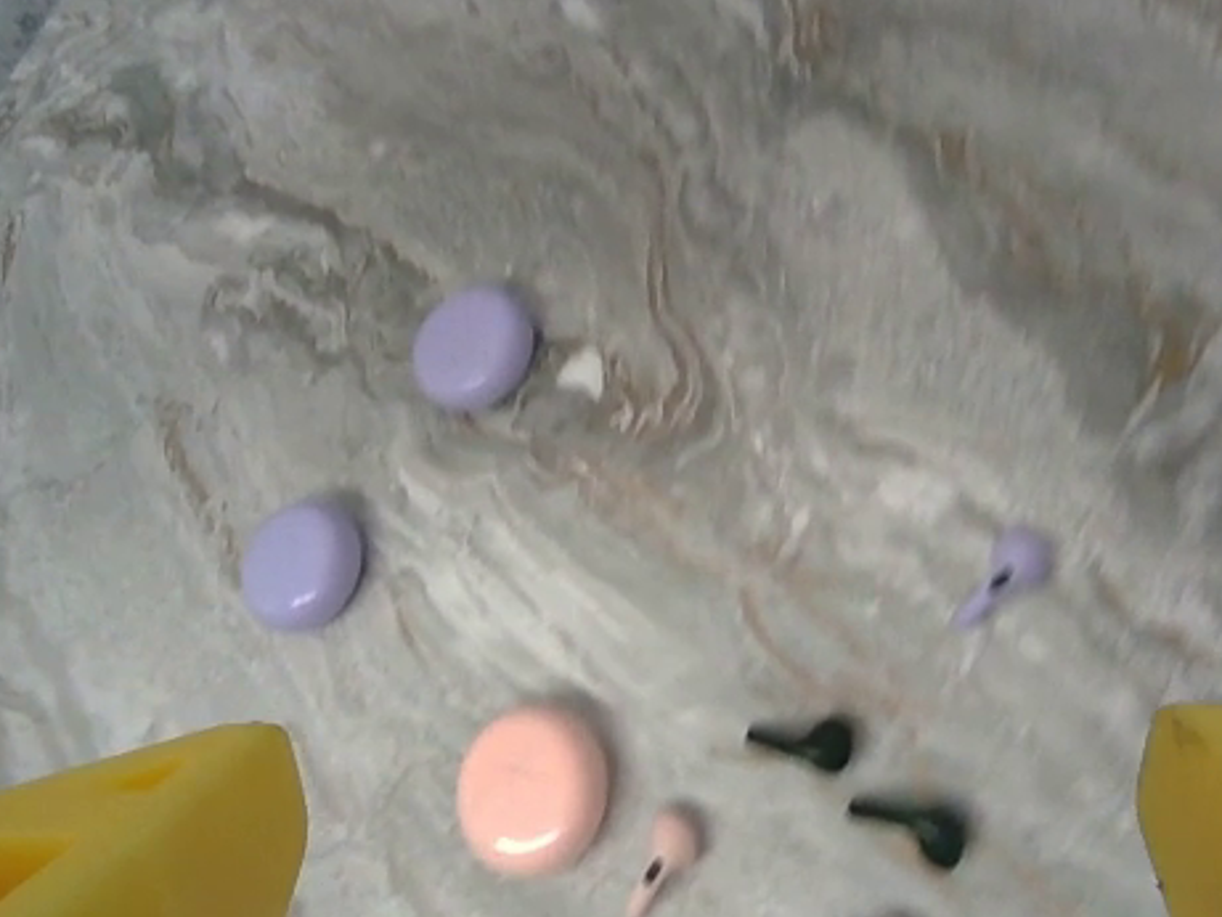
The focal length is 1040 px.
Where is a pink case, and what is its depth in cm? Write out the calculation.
Position in the image: (531, 785)
Edges: (534, 706), (534, 873)
Apparent size = 873 − 706 = 167 px
Actual size ≈ 4.7 cm
Depth = focal length × actual size ÷ apparent size = 1040 × 4.7 ÷ 167 = 29.3 cm
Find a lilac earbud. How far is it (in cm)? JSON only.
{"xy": [1003, 571], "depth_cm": 28.4}
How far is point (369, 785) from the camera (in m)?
0.353
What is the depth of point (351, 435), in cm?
42.0
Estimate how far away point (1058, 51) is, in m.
0.354
